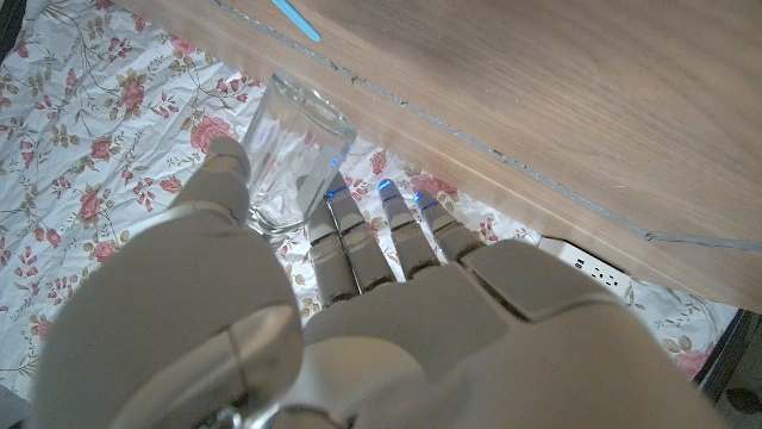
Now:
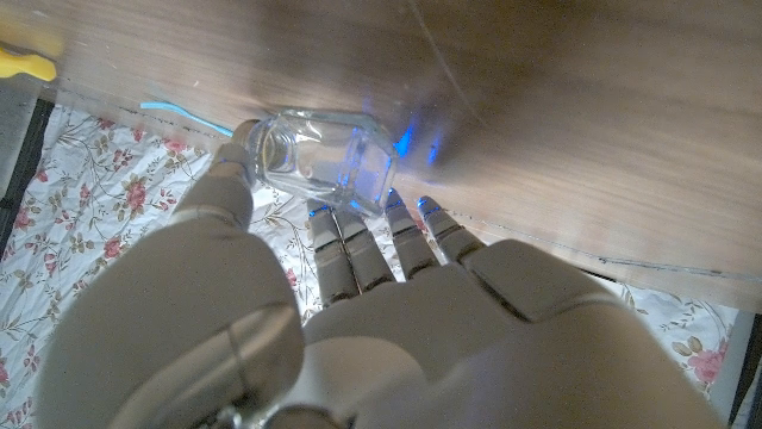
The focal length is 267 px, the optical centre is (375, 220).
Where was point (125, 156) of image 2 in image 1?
[123, 47]
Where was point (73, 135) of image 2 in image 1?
[61, 8]
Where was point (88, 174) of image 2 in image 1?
[77, 59]
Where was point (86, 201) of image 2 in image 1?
[73, 90]
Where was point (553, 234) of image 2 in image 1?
[623, 191]
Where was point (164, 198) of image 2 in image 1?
[166, 103]
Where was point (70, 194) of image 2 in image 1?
[55, 79]
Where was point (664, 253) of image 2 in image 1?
out of view
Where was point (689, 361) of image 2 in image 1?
[676, 357]
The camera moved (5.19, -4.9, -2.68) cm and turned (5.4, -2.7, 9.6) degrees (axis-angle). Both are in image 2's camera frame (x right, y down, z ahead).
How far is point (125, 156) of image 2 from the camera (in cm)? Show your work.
Same point in image 1: (123, 47)
Lens distortion: small, but non-square pixels can throw off triangulation
Depth ≈ 63.5 cm
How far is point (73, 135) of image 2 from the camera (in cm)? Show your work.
Same point in image 1: (61, 8)
Lens distortion: small, but non-square pixels can throw off triangulation
Depth ≈ 65.2 cm
